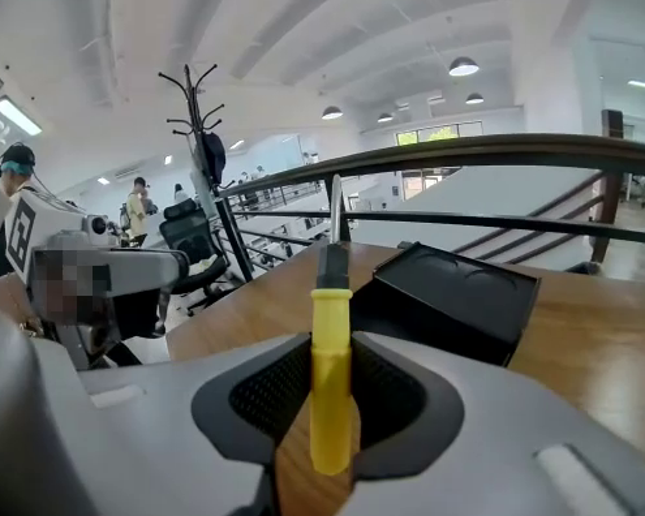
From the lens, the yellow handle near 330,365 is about 0.101 m away.
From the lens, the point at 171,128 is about 3.122 m away.
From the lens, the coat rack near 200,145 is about 0.832 m away.
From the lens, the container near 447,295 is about 0.259 m away.
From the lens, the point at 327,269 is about 0.111 m away.
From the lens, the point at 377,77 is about 3.636 m away.
